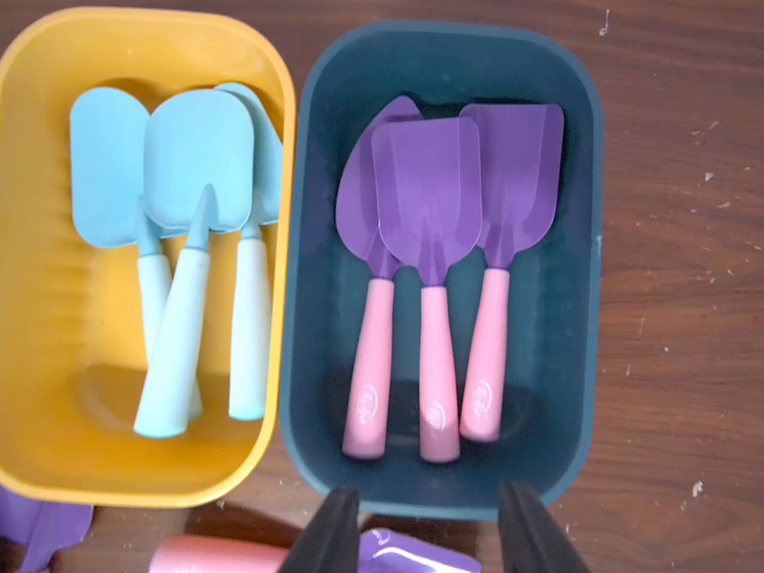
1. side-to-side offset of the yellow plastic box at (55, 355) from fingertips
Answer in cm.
left: 22.4
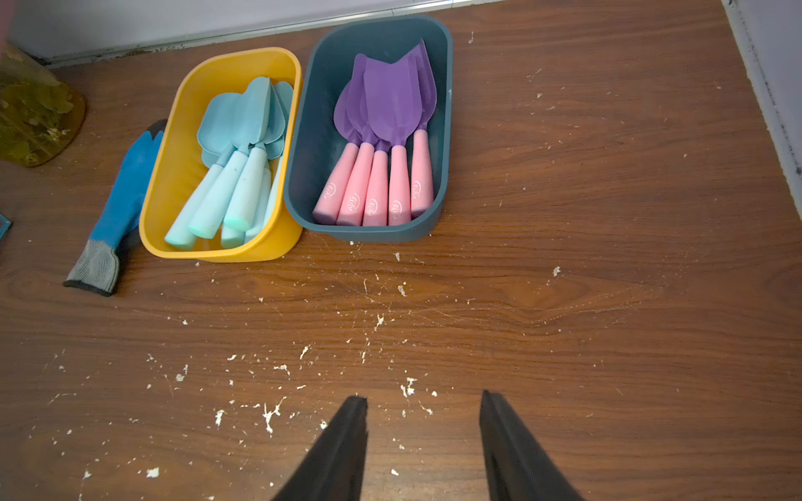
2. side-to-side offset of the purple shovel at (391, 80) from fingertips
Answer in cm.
left: 3.1
